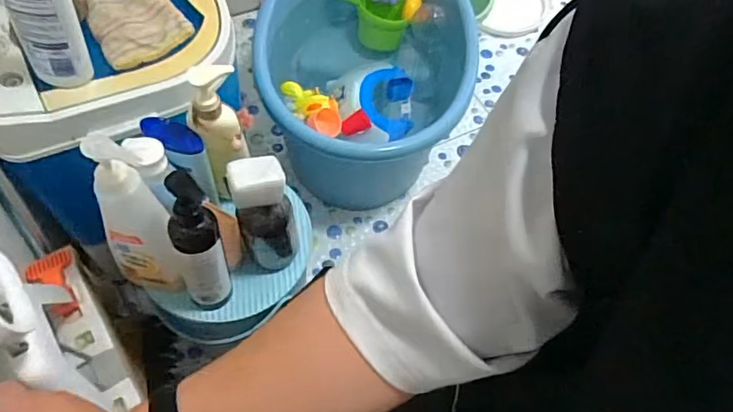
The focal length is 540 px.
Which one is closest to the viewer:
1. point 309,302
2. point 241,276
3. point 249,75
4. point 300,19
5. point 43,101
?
point 309,302

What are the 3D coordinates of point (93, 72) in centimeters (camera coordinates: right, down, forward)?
(-34.1, -16.7, 68.1)

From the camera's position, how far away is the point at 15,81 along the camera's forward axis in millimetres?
666

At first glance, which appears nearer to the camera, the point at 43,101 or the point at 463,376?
the point at 463,376

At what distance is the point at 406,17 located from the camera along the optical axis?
3.806ft

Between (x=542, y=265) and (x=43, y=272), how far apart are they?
2.151 feet

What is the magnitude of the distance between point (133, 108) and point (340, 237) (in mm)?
547

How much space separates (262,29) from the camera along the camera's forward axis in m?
1.150

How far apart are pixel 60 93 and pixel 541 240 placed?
0.630 meters

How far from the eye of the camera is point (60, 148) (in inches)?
27.76

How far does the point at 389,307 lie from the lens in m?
0.357

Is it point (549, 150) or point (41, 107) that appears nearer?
point (549, 150)

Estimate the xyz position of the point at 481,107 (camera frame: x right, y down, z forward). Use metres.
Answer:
(0.292, -0.251, 1.385)

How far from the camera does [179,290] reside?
73.8 centimetres

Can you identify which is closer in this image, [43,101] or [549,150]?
[549,150]

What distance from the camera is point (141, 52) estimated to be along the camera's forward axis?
0.712m

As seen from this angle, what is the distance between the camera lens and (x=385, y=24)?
116.3 centimetres

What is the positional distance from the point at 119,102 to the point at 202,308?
29.3 cm

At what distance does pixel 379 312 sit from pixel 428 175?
92.3cm

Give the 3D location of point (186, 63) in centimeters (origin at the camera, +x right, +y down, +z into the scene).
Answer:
(-24.3, -19.4, 73.8)

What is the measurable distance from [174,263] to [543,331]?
18.22 inches

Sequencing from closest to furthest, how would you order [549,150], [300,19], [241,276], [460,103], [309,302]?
1. [549,150]
2. [309,302]
3. [241,276]
4. [460,103]
5. [300,19]

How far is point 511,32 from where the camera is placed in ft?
4.914
